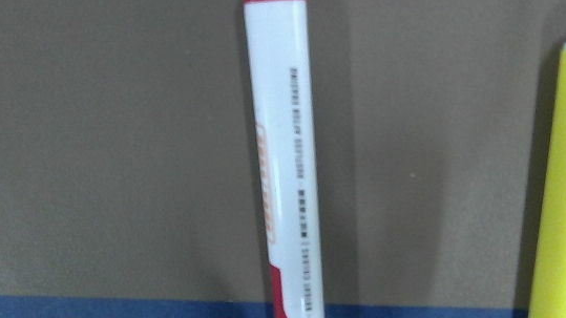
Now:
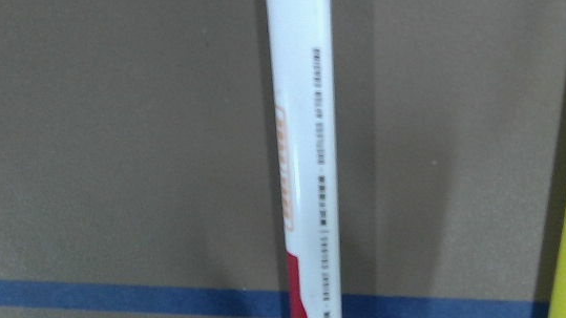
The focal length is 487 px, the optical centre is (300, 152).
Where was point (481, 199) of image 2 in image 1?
[459, 210]
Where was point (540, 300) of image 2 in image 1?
[521, 307]
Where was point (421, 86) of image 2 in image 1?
[398, 101]
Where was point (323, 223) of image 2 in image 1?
[304, 235]
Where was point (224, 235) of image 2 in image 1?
[210, 248]
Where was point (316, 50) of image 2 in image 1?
[293, 70]
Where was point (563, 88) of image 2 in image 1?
[534, 102]
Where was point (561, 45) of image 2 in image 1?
[531, 60]
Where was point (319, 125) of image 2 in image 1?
[298, 141]
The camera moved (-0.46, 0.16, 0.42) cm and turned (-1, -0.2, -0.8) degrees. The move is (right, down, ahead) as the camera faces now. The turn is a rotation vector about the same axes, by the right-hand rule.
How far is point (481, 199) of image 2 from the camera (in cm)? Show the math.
Same point in image 1: (459, 210)
Lens distortion: small
Corrected for the turn = (459, 210) rotated by (1, 0.2, 0.8) degrees = (460, 204)
Disparity in x = 460 - 481 = -21 px
Pixels from centre = 460 - 300 = 160 px
Depth = (focal length * move right - pixels from centre * move ahead) / disparity = (487 * (-0.46) - 160 * 0.42) / (-21) = (-224.02 - 67.2) / (-21) = -291.22 / (-21) = 13.9 cm
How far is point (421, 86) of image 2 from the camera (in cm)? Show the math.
Same point in image 1: (398, 101)
Lens distortion: small
Corrected for the turn = (398, 101) rotated by (1, 0.2, 0.8) degrees = (401, 94)
Disparity in x = 401 - 421 = -20 px
Pixels from centre = 401 - 300 = 101 px
Depth = (focal length * move right - pixels from centre * move ahead) / disparity = (487 * (-0.46) - 101 * 0.42) / (-20) = (-224.02 - 42.42) / (-20) = -266.44 / (-20) = 13.3 cm
